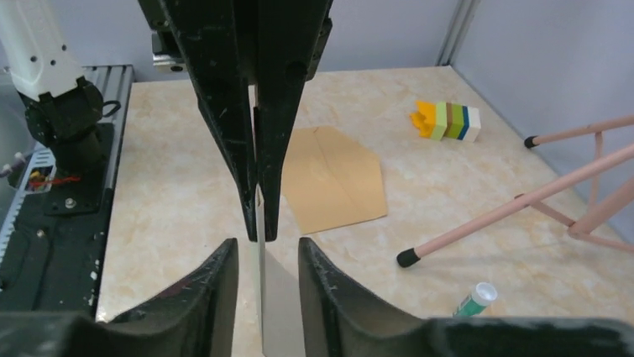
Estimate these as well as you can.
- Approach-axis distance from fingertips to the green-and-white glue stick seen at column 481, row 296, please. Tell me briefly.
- Approximately 71 millimetres.
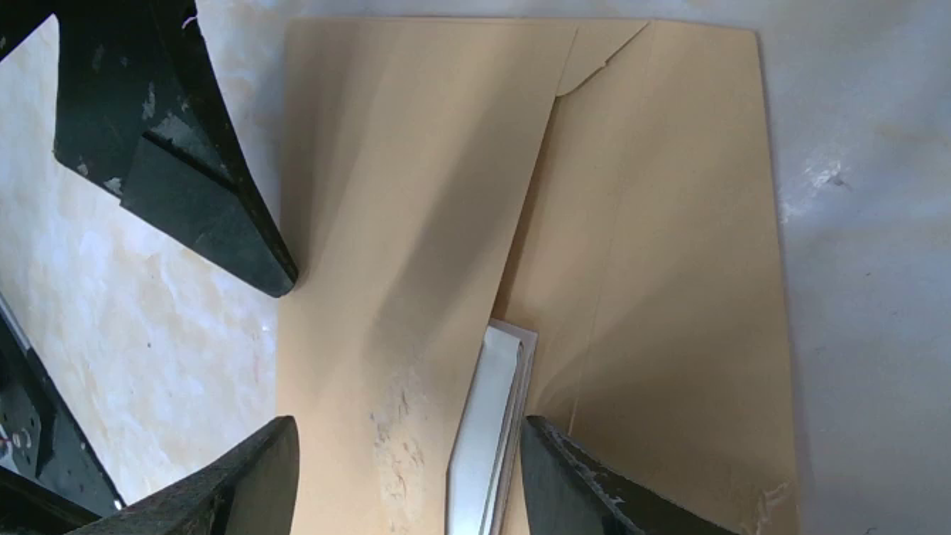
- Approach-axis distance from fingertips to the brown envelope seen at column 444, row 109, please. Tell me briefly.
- Approximately 58 millimetres.
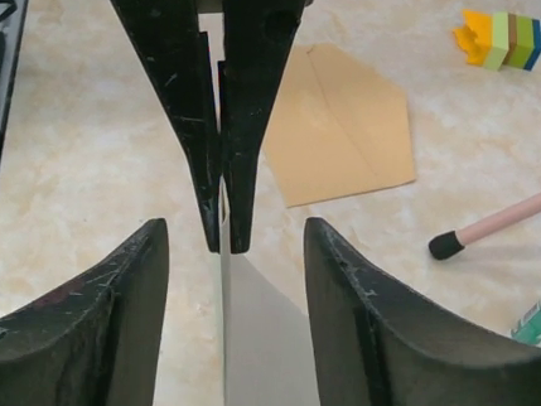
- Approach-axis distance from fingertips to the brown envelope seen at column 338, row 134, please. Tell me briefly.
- Approximately 292 millimetres.
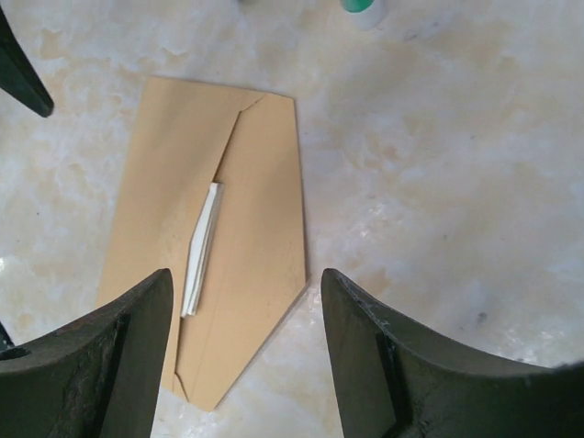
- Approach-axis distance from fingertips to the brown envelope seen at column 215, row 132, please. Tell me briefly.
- Approximately 147 millimetres.
